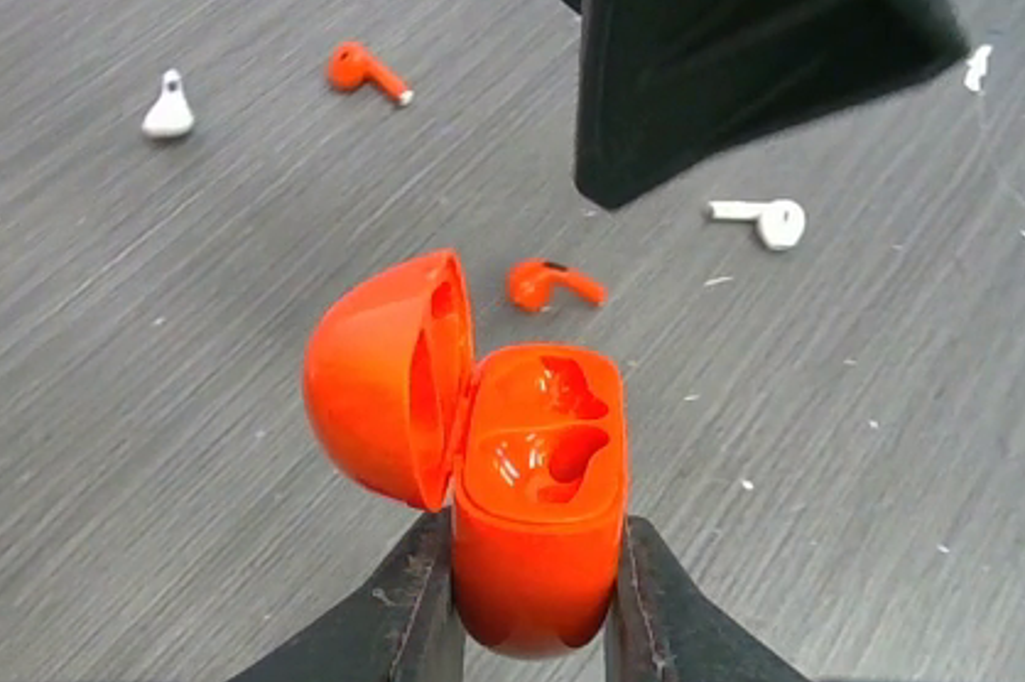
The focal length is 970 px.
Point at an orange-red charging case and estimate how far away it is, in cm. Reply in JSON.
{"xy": [521, 430], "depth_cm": 12.0}
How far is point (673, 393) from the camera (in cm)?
30.4
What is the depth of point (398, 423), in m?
0.105
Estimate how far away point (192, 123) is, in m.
0.340
